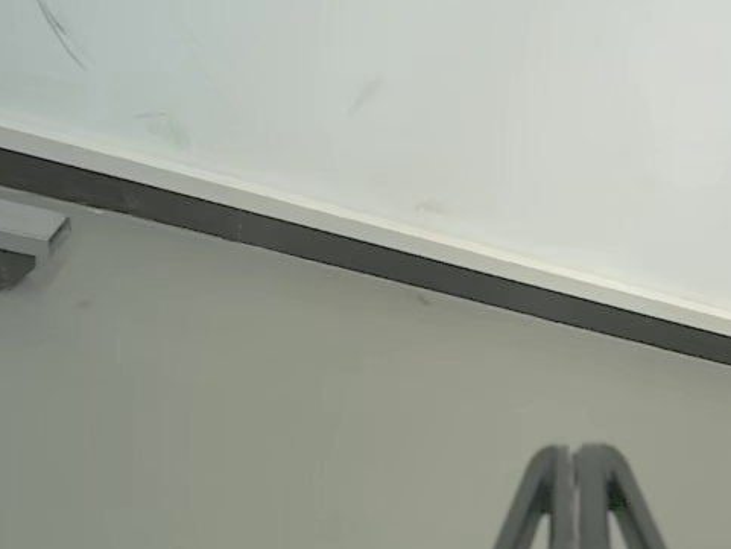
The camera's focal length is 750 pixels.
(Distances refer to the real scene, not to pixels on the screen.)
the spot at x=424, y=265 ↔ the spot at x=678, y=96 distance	31 centimetres.
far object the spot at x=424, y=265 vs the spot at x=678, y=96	The spot at x=424, y=265.
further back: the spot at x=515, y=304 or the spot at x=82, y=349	The spot at x=515, y=304.
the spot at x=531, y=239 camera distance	78 centimetres.
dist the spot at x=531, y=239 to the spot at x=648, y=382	20 centimetres.
